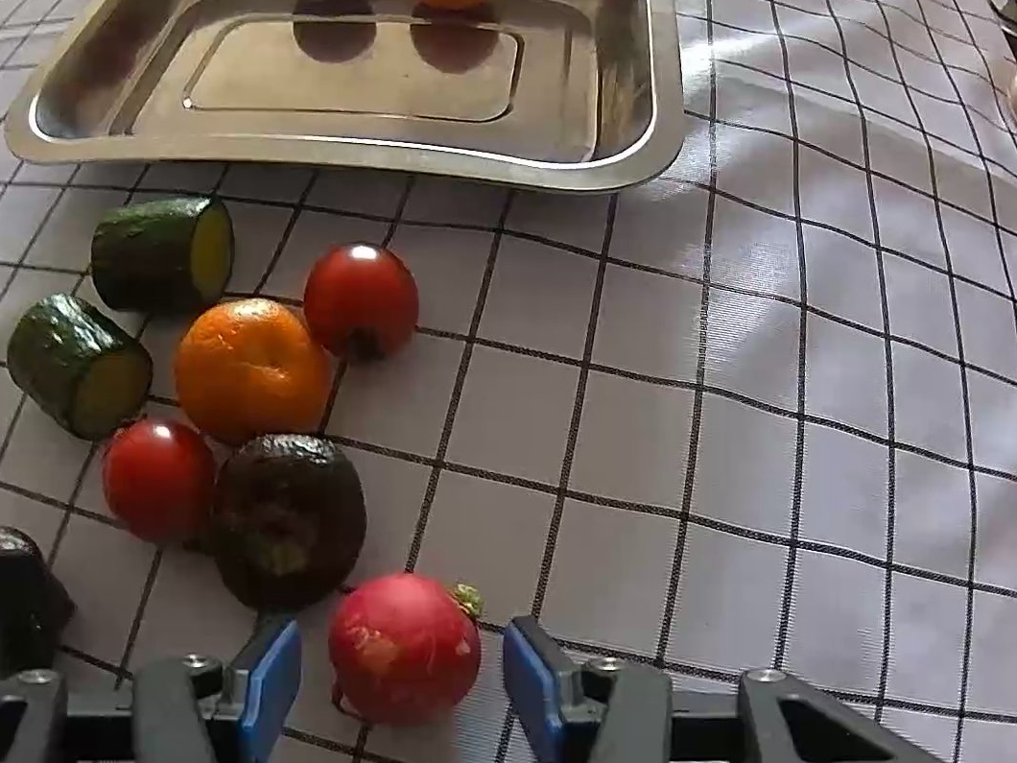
Q1. Is the red fruit near (402, 639) small enough across to fit a 7 centimetres opening? Return a boolean.
A1. true

Q2. open gripper how much for the red tomato near (360, 293)?
A2. approx. 3.2 centimetres

Q3. If you measured from the camera, would the steel rectangular tray or the red fruit near (402, 639) be closer?
A3. the red fruit

